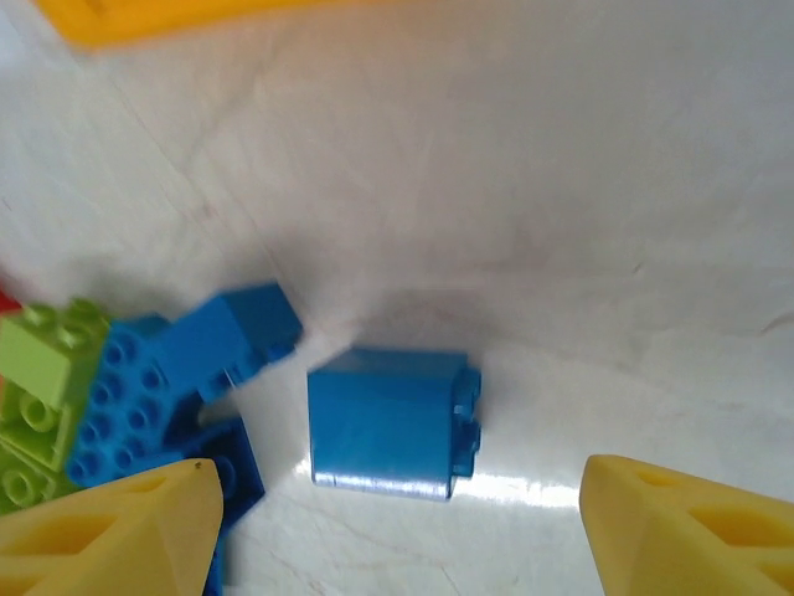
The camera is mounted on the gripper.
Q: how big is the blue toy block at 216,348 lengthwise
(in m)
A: 0.043 metres
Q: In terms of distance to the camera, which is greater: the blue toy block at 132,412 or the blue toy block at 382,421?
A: the blue toy block at 132,412
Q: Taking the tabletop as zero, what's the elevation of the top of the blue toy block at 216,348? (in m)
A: 0.031 metres
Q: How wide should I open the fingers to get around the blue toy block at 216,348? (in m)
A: 0.024 metres
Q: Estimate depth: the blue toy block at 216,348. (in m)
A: 0.137 metres
